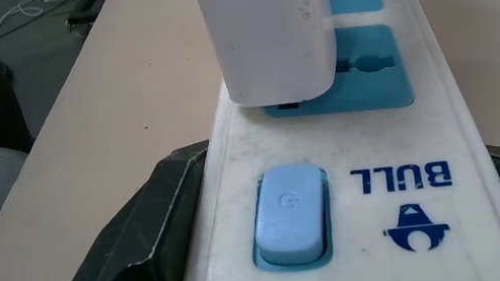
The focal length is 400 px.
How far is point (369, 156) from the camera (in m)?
0.074
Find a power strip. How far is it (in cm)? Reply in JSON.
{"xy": [375, 126], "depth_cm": 7.8}
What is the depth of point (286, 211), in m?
0.067
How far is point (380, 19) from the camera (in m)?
0.107
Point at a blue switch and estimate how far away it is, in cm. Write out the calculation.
Pixel: (289, 213)
Edges: (292, 164), (292, 269)
Size in pixels = 269 - 164 = 105 px
Actual size ≈ 1.8 cm
Depth = focal length · actual size / size in pixels = 400 · 1.8 / 105 = 6.9 cm
